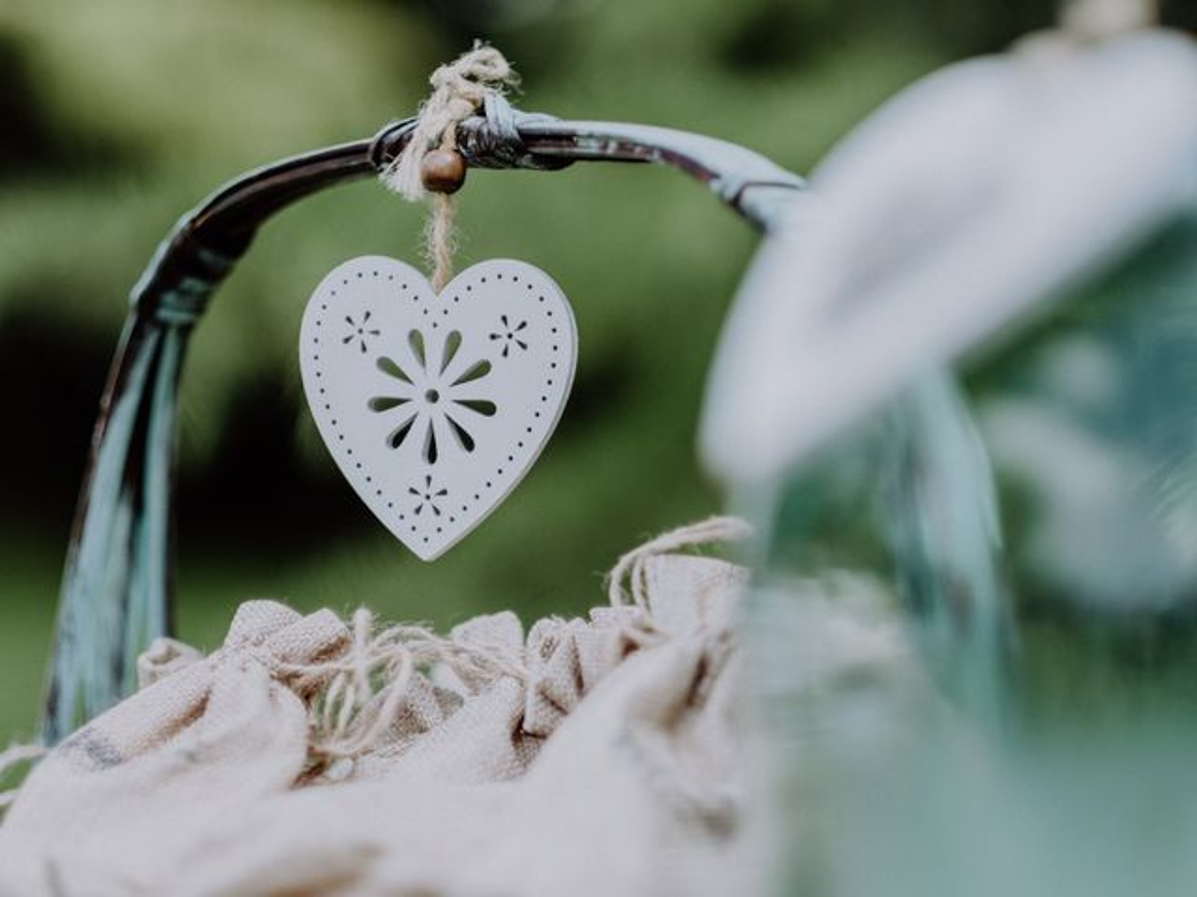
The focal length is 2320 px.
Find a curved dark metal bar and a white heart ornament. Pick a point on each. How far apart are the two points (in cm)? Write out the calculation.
Curved dark metal bar: pixel (178, 299), depth ≈ 62.2 cm
White heart ornament: pixel (434, 387), depth ≈ 57.3 cm
Gap across the image ≈ 7.6 cm
Depth gap = 62.2 - 57.3 = 4.9 cm
Straight-line distance = √(gap across the image² + depth gap²) = √(7.6² + 4.9²) = 9.0 cm
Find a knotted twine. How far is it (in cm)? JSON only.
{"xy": [442, 135], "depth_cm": 57.6}
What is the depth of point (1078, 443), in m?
0.44
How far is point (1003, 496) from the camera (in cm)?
44.5
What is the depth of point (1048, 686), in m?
0.43
